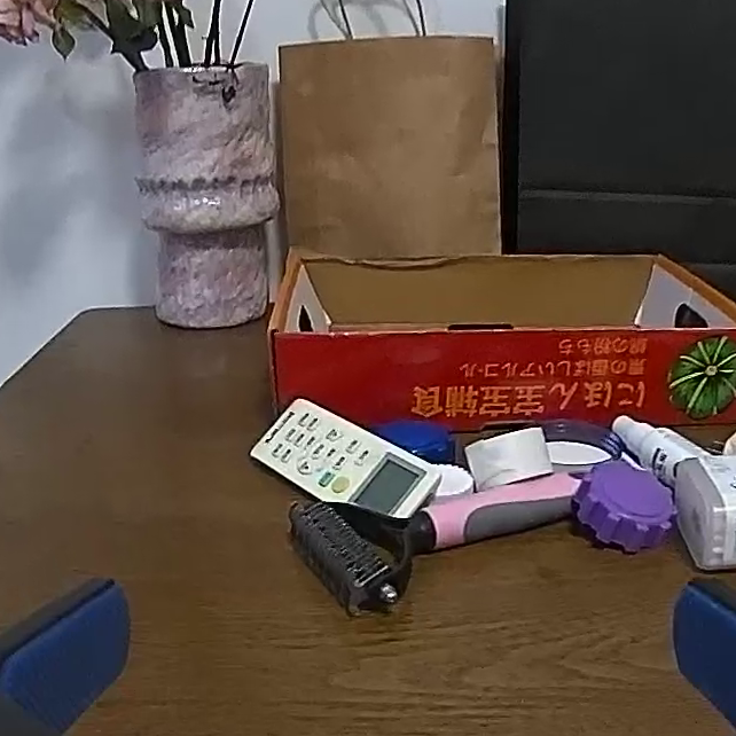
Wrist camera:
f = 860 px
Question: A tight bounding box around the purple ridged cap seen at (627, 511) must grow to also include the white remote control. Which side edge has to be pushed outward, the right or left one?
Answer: left

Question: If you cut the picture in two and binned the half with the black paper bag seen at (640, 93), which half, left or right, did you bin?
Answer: right

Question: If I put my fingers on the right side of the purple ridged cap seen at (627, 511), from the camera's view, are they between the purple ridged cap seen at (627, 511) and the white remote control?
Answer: no

